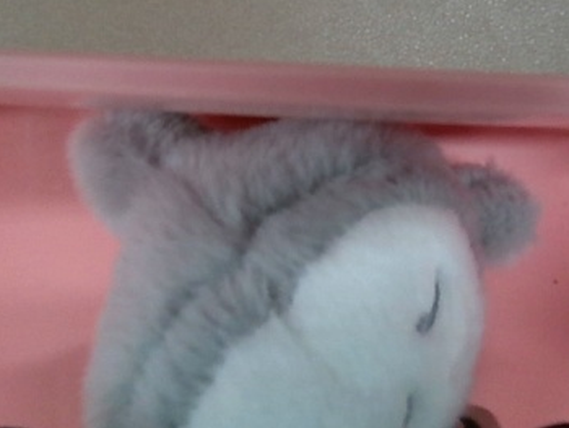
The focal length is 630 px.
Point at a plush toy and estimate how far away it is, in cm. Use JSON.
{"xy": [283, 358], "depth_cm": 9.4}
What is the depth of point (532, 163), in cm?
16.6
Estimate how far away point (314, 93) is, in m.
0.081
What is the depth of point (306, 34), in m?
0.161
